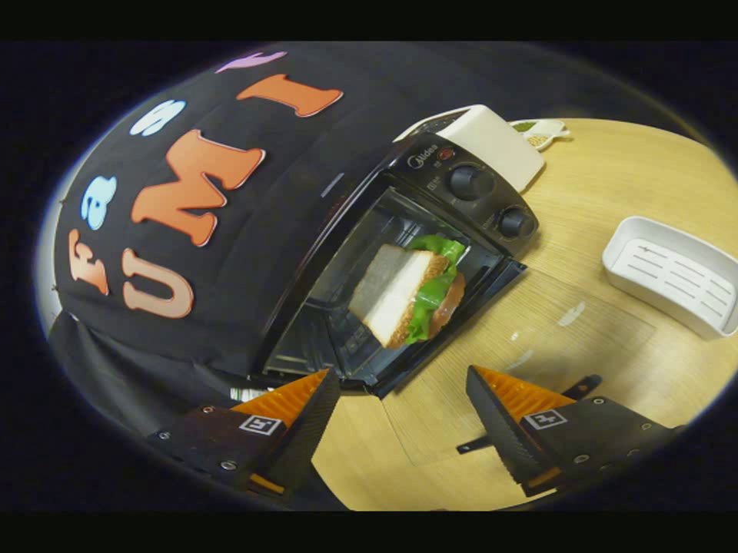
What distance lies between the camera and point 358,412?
35.6 centimetres

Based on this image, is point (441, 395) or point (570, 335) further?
point (441, 395)

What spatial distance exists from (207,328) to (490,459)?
2.701 ft

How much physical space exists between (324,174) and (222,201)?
0.265 meters

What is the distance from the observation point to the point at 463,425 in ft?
0.619

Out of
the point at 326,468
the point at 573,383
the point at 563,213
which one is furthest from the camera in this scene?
the point at 326,468

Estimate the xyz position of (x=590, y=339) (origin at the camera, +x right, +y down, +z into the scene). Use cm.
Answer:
(16.8, 5.5, 13.1)

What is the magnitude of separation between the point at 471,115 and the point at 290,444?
37.7 centimetres

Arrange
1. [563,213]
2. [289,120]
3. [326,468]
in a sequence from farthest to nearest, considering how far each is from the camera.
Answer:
[289,120], [326,468], [563,213]

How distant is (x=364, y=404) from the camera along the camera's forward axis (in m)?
0.357

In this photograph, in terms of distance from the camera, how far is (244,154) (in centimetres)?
48.2

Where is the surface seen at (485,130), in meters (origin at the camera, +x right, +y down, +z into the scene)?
(0.140, -0.219, 0.244)

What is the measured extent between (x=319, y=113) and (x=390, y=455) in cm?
76.1

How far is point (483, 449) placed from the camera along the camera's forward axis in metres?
0.149

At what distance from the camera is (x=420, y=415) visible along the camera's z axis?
0.243 meters

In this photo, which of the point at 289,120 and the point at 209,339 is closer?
the point at 289,120

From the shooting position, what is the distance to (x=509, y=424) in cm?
7.0

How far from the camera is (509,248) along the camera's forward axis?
222mm

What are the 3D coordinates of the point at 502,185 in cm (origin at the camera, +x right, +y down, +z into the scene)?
(11.9, -9.9, 19.4)

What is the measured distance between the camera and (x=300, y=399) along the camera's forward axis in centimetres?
10.7

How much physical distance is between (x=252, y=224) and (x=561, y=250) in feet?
2.049

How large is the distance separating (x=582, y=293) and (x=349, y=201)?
0.715ft

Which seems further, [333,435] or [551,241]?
[333,435]
